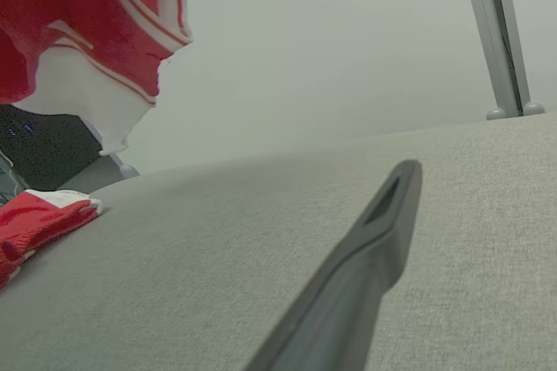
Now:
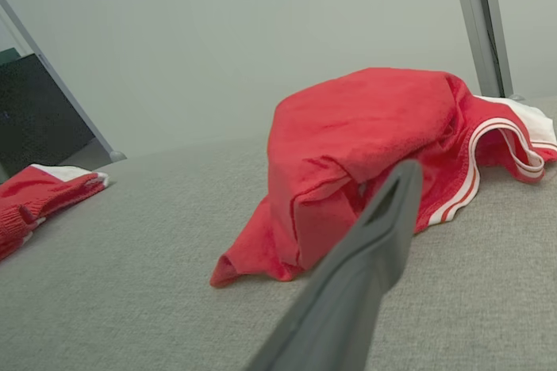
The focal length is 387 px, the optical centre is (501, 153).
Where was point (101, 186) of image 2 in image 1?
[95, 214]
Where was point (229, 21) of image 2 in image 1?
[232, 30]
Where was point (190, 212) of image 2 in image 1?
[178, 249]
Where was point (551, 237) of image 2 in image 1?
out of view
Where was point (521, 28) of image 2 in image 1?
[538, 31]
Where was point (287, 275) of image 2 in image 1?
hidden
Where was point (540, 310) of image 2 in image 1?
out of view
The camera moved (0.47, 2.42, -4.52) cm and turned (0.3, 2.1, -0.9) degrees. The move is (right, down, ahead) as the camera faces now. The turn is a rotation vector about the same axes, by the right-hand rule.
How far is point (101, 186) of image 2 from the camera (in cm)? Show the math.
Same point in image 1: (95, 214)
Lens distortion: too large to triangulate
Depth by eye ≈ 45.3 cm
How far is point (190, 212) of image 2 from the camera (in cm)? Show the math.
Same point in image 1: (178, 249)
Lens distortion: too large to triangulate
Depth by eye ≈ 35.3 cm
